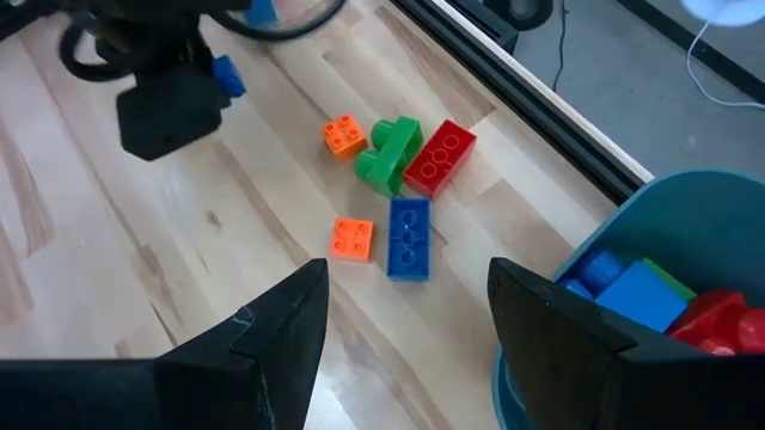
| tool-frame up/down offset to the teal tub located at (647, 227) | 3.9 centimetres down |
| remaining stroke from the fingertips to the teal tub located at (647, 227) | 12.9 centimetres |
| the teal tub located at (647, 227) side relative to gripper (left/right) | right |
